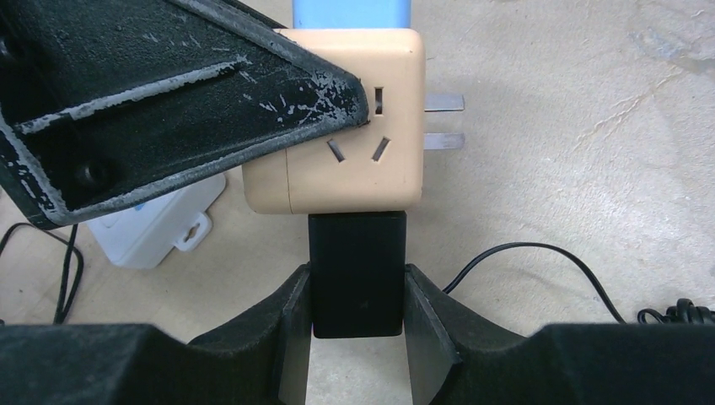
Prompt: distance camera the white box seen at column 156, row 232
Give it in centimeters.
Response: 21.3

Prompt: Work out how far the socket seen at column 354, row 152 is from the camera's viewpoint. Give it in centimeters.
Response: 10.8

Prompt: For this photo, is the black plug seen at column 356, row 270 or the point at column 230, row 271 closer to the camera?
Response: black plug seen at column 356, row 270

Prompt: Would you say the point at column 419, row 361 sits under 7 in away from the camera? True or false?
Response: True

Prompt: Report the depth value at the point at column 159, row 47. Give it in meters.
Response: 0.086

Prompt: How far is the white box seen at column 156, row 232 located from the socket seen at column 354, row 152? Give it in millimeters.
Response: 162

